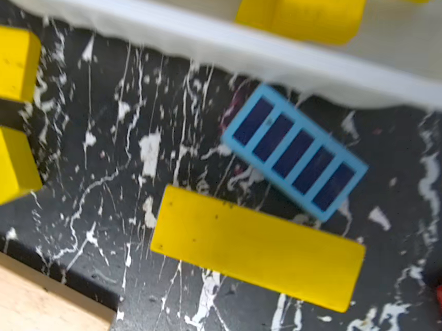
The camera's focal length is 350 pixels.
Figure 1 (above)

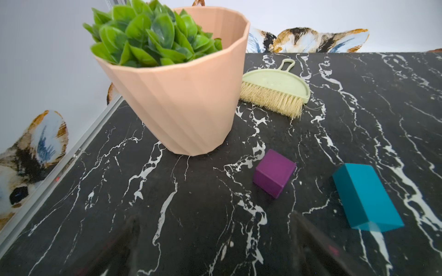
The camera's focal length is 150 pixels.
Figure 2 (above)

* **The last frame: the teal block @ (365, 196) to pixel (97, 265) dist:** 19.1 cm
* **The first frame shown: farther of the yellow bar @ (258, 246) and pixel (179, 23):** the yellow bar @ (258, 246)
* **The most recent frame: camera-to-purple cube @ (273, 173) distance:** 14.7 cm
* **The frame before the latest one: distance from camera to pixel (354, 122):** 18.0 cm
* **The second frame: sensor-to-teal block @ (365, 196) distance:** 13.4 cm
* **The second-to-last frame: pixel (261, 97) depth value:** 16.2 cm
